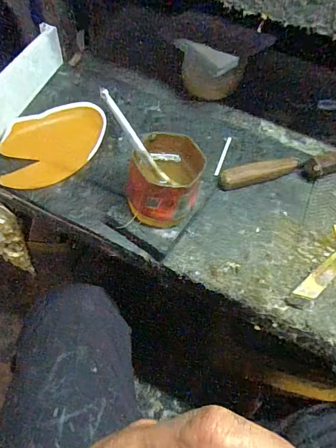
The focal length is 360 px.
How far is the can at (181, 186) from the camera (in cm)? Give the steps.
Endpoints: (165, 132), (165, 229)
Physical size ≈ 11.3 cm
Size in the image = 229 - 132 = 97 px
Distance = focal length * physical size / size in the image = 360 * 11.3 / 97 = 41.9 cm
